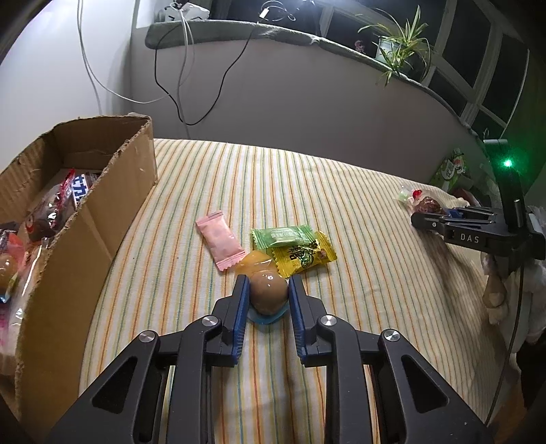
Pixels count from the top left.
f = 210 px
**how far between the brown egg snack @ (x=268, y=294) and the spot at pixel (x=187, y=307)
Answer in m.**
roughly 0.051 m

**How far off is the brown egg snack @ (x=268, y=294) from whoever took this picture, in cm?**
It's 11.5 cm away.

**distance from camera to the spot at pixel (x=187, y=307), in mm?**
Close to 116 mm.

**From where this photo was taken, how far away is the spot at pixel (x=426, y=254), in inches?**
7.6 in, roughly.

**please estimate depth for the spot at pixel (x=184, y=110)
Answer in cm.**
It's about 47.8 cm away.

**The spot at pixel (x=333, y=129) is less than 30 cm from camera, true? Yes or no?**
no

